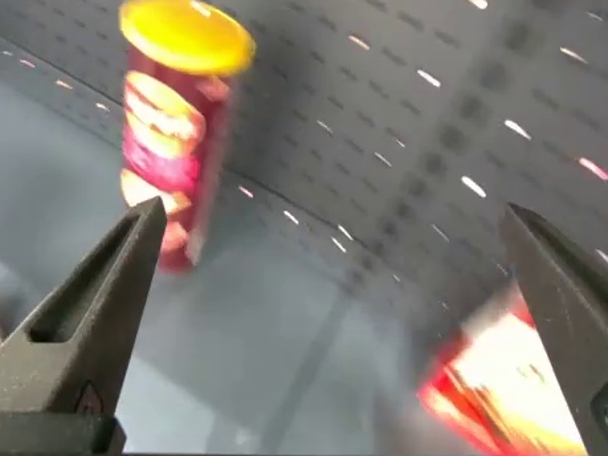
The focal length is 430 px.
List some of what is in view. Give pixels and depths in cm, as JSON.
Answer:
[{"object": "back can", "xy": [176, 121], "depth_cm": 30.5}]

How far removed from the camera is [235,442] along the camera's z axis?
1.051 feet

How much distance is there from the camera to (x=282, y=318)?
40.3 cm

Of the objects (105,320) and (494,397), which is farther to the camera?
(494,397)

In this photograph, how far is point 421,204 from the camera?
36.5cm

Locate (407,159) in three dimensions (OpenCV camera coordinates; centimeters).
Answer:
(8.2, -5.4, 34.4)

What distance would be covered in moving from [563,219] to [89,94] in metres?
0.456

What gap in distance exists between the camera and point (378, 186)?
1.226 feet

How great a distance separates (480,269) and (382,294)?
10.3cm

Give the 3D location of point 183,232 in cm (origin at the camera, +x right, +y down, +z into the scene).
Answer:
(-10.5, 0.4, 37.7)

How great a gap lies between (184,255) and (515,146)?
0.285 metres

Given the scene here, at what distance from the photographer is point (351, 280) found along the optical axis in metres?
0.444

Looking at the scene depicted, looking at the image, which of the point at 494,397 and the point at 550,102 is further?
the point at 494,397

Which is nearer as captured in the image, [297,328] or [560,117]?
[560,117]

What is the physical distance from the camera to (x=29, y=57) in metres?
0.451

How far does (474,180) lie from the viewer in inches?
13.02

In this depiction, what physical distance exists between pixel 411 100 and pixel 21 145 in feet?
1.305

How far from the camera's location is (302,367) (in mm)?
377
